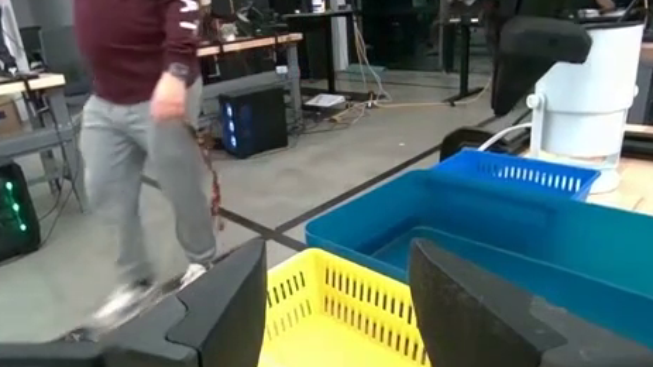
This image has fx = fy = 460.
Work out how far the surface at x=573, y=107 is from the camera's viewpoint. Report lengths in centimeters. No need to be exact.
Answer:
Depth: 53 centimeters.
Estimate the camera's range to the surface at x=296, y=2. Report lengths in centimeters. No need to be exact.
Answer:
377 centimeters or so.
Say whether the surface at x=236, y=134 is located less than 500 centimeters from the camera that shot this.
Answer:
yes
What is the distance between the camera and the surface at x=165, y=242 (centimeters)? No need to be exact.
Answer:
I'd estimate 228 centimeters.
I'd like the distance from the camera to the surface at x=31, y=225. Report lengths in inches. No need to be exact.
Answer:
The surface at x=31, y=225 sits about 91 inches away.
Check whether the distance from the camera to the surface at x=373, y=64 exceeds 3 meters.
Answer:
yes
